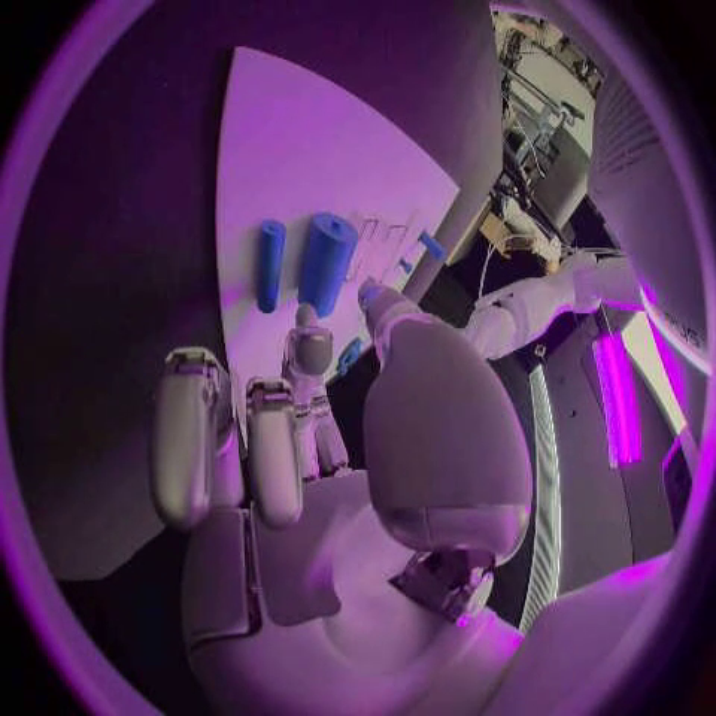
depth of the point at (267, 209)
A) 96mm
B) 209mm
A

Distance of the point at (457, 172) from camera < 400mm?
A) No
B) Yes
B

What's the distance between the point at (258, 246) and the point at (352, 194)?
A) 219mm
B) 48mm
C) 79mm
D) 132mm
C

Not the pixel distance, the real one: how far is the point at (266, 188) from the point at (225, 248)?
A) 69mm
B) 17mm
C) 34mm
C

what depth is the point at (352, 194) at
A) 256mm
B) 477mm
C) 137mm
C

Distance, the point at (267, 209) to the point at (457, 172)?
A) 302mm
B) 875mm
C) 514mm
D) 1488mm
A

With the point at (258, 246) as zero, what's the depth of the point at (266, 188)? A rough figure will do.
-21mm.

